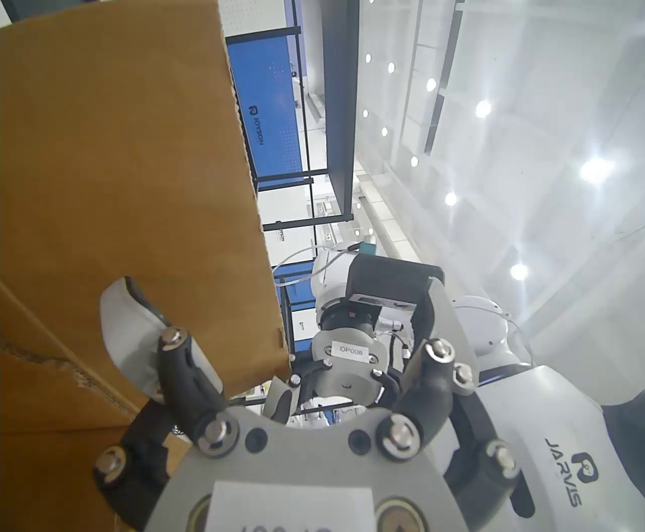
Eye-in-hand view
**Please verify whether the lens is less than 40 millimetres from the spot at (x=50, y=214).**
no

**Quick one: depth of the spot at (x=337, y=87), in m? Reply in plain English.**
The range from the camera to the spot at (x=337, y=87) is 0.641 metres.

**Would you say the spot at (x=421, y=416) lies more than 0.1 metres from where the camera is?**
no

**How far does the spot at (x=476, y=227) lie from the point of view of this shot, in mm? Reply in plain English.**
The camera is separated from the spot at (x=476, y=227) by 4752 millimetres.

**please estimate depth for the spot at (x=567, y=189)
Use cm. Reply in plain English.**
Along the camera's viewing axis, the spot at (x=567, y=189) is 325.1 centimetres out.

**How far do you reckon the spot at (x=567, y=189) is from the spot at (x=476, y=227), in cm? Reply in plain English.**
The spot at (x=567, y=189) and the spot at (x=476, y=227) are 157.7 centimetres apart.

